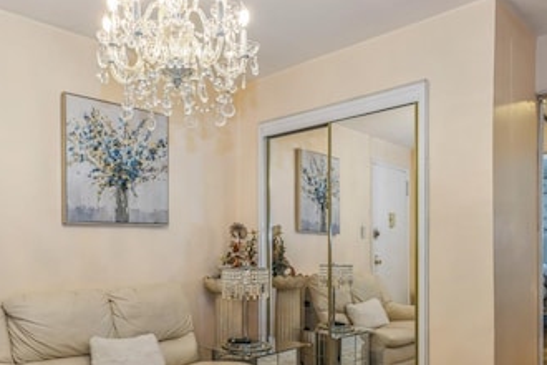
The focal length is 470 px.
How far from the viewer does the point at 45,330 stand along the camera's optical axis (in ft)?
7.88

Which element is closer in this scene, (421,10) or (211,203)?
(421,10)

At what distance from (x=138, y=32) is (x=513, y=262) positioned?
2569mm

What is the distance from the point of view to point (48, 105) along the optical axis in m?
2.91

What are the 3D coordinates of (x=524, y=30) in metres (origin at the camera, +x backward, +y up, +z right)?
(-3.41, 0.95, 1.58)

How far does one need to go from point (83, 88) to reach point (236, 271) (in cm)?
166

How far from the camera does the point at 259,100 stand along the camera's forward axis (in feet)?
13.6

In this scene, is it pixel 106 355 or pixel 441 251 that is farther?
pixel 441 251

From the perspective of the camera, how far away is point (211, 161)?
3.96m

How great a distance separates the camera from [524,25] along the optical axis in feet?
11.2

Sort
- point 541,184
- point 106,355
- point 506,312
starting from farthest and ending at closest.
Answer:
1. point 541,184
2. point 506,312
3. point 106,355

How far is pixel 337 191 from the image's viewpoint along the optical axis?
3706mm

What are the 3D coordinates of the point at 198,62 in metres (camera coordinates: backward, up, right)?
(-2.07, 0.51, -0.34)

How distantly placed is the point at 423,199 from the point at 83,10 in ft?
7.97

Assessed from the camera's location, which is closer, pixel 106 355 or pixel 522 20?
pixel 106 355

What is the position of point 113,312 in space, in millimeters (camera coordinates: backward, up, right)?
(-2757, -821, -1013)

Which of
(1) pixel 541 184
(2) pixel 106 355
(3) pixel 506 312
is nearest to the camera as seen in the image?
(2) pixel 106 355

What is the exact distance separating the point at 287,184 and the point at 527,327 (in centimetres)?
195

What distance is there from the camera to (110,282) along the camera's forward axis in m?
3.10

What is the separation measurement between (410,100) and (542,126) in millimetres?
1062

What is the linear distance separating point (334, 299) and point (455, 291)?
97 centimetres

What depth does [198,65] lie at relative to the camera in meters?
2.07

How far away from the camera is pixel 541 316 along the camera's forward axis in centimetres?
347
